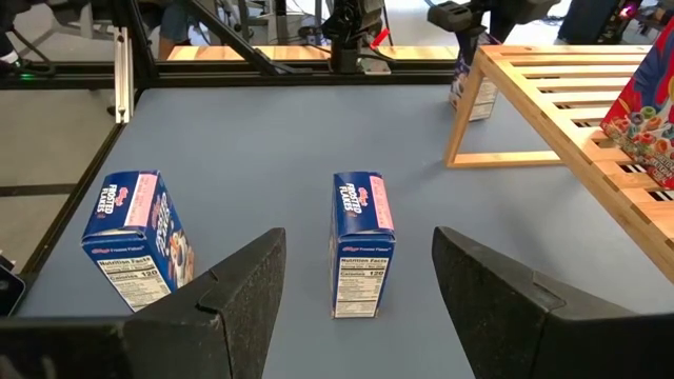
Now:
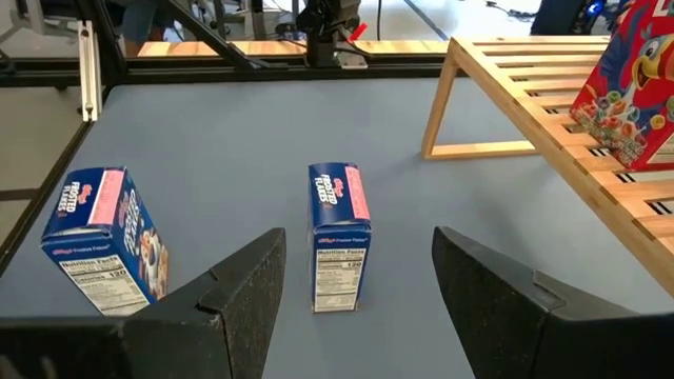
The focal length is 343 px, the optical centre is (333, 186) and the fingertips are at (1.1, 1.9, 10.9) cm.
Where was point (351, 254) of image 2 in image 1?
[373, 263]
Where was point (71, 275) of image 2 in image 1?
[107, 273]
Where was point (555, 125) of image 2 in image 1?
[585, 139]
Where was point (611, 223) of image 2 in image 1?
[641, 241]
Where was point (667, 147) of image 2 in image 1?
out of view
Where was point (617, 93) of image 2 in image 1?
[652, 108]
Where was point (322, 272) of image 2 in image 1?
[345, 279]
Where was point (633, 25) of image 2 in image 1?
[670, 40]
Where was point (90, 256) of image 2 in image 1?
[125, 256]
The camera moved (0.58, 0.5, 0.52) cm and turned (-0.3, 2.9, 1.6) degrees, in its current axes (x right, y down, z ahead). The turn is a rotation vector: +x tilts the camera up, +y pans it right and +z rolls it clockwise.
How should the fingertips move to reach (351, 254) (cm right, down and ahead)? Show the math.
In image 1: (373, 263)
Lens distortion: small
Without the rotation = (373, 263) rotated by (0.3, -2.9, -1.6) degrees = (358, 260)
Shift in x = 358 - 351 = 7 px, too small to triangulate
Depth: about 25.5 cm
Right of the camera = (x - centre x) * depth / focal length = (351 - 333) * 25.5 / 343 = 1.3 cm
Down from the camera = (y - centre y) * depth / focal length = (254 - 186) * 25.5 / 343 = 5.1 cm
Offset = (right, down, depth) - fingertips = (1.3, 5.1, 25.5) - (1.1, 1.9, 10.9) = (0.2, 3.2, 14.6) cm
Between the fingers? no
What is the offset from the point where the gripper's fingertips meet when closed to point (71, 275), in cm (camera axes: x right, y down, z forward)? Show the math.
In image 1: (107, 273)
Lens distortion: small, but the point shifts too little to triangulate reliably
Depth: about 23.9 cm
Right of the camera: about -18.6 cm
Down from the camera: about 6.3 cm
Offset = (right, down, depth) - fingertips = (-18.6, 6.3, 23.9) - (1.1, 1.9, 10.9) = (-19.7, 4.4, 13.0) cm
Between the fingers? no
